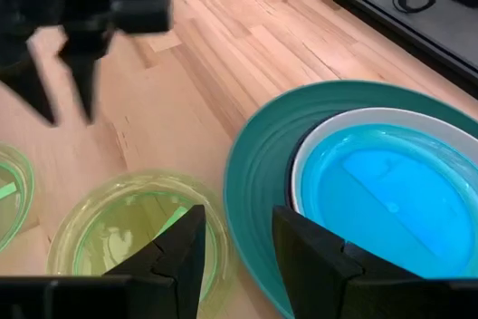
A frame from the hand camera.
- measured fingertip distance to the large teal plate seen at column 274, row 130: 0.19 m
